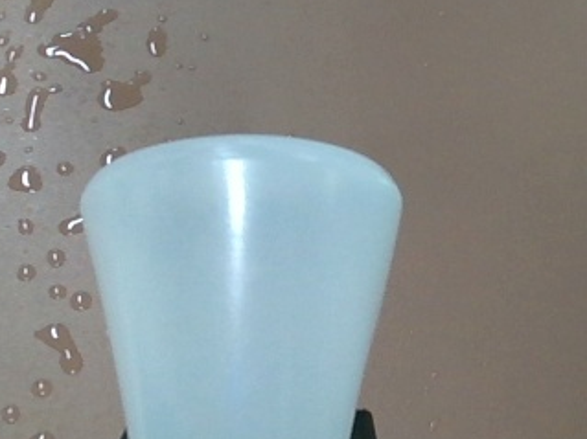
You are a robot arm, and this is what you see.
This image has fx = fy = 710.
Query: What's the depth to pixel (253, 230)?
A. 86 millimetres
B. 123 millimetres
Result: B
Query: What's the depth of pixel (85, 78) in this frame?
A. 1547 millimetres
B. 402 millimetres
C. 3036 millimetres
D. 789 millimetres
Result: B
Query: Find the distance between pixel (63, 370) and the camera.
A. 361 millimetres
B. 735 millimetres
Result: A
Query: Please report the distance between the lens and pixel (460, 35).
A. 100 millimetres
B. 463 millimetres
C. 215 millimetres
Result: B
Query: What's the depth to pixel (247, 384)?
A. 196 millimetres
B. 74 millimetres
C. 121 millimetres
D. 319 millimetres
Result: C
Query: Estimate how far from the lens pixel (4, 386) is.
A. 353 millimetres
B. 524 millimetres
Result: A
